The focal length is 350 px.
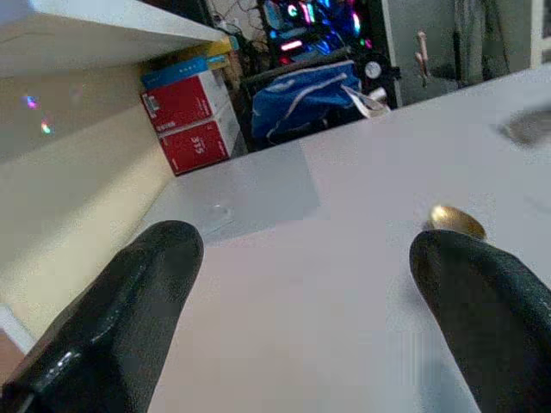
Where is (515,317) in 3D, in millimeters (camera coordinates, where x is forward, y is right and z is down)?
(63, 43, 20)

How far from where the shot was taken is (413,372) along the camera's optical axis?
224 millimetres

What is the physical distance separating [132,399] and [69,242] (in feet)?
1.550

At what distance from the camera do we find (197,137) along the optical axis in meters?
0.854

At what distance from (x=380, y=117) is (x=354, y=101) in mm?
101

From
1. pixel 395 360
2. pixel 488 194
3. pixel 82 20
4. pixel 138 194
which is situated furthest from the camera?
pixel 138 194

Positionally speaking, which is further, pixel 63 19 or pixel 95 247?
pixel 95 247

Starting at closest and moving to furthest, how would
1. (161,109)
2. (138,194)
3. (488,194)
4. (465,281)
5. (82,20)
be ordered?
(465,281), (82,20), (488,194), (138,194), (161,109)

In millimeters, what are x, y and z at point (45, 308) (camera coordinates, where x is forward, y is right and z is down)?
(395, -268, 116)

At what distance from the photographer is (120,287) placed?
6.5 centimetres

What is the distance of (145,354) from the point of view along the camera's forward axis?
2.68 inches

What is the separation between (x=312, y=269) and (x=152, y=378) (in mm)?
284

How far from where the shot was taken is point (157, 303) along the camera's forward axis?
73 millimetres

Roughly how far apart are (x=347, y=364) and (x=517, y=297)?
202 millimetres

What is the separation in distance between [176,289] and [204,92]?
31.75 inches

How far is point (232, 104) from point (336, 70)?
417 mm

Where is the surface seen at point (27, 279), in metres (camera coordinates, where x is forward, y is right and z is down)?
(0.382, -0.278, 0.080)

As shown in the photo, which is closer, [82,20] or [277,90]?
[82,20]

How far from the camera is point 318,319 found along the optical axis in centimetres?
28.8

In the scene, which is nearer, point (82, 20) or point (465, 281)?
point (465, 281)

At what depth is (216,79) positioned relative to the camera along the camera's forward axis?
39.49 inches

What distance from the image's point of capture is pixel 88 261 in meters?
0.491

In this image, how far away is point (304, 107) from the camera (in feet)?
2.844
